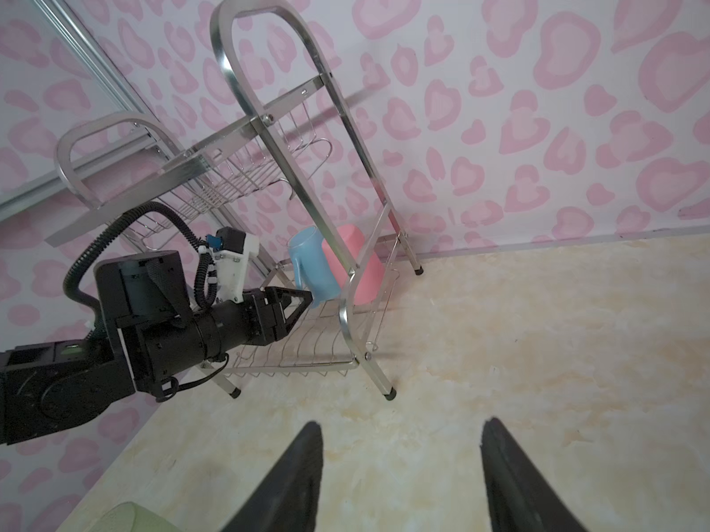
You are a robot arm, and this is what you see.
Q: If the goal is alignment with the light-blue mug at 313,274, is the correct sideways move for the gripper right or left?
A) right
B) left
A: B) left
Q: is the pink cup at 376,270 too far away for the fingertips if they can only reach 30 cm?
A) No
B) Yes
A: B) Yes
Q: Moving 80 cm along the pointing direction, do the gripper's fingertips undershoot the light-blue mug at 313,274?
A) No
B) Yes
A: A) No
